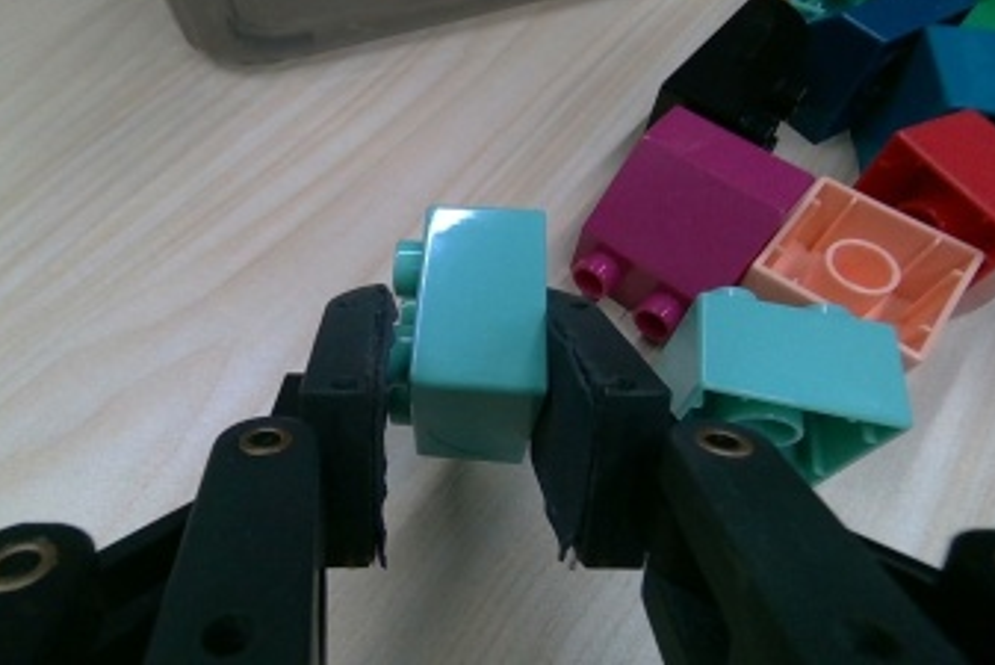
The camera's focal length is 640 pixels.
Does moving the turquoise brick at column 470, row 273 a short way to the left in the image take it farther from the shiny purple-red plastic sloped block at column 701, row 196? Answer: Yes.
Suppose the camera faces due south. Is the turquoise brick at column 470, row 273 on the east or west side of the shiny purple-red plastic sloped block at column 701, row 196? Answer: East.
